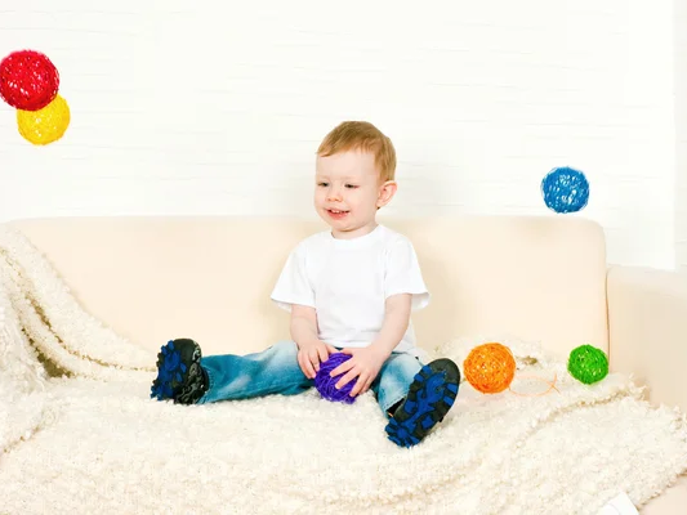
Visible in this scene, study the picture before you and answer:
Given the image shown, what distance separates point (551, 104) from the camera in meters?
2.62

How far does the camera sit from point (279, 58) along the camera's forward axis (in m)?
2.54

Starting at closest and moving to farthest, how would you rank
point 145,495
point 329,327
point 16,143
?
point 145,495, point 329,327, point 16,143

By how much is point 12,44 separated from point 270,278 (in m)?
1.03

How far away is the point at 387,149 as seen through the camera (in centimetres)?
191

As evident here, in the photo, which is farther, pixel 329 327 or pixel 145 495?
pixel 329 327

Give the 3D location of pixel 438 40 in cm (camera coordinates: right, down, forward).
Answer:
(27, -63, 258)

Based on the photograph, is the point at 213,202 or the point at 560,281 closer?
the point at 560,281

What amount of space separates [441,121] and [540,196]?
365 millimetres

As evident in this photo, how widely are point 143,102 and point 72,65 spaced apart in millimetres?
217

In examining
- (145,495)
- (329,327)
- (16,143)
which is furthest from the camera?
(16,143)

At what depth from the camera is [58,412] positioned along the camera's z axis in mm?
1609

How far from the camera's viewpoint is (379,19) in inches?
101

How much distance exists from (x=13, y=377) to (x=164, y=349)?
0.28 meters

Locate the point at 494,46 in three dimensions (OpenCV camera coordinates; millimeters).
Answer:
(437, -611, 2598)

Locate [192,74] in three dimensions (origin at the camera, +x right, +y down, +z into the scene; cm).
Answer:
(-42, -51, 251)

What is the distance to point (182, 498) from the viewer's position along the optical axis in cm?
148

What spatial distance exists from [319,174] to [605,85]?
1155mm

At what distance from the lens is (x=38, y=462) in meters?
1.50

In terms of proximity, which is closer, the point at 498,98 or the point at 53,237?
the point at 53,237

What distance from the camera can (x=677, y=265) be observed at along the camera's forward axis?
8.67 ft

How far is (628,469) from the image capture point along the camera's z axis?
1.51 meters

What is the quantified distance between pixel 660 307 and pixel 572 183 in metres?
0.31
